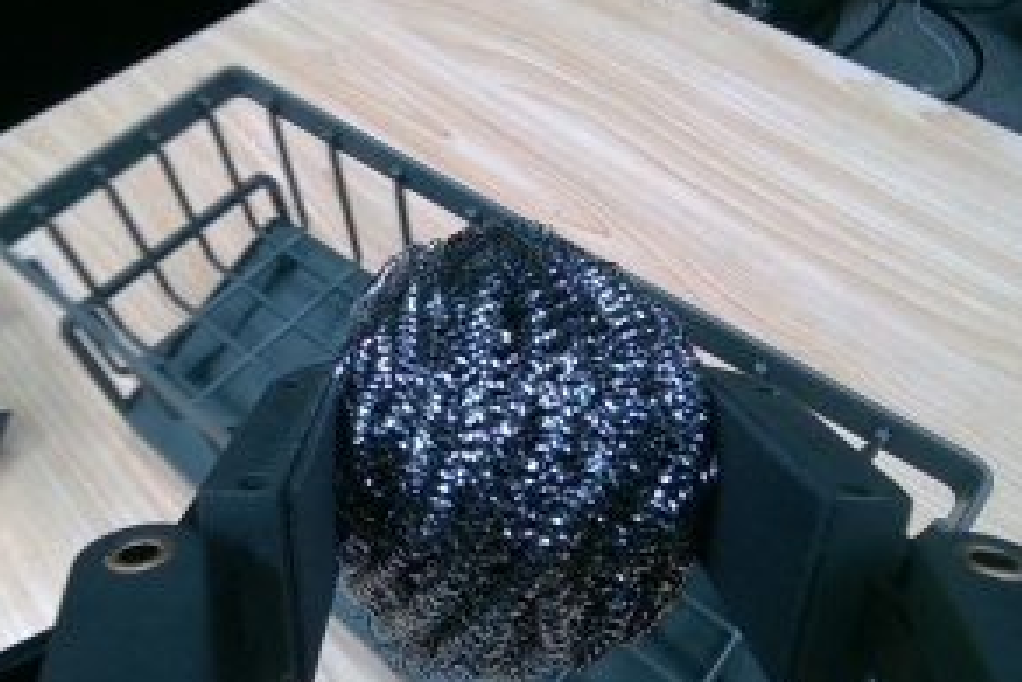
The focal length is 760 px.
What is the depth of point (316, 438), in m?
0.087
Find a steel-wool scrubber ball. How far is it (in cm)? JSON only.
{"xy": [526, 403], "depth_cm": 9.2}
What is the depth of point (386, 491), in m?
0.092
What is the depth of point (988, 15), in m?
1.477
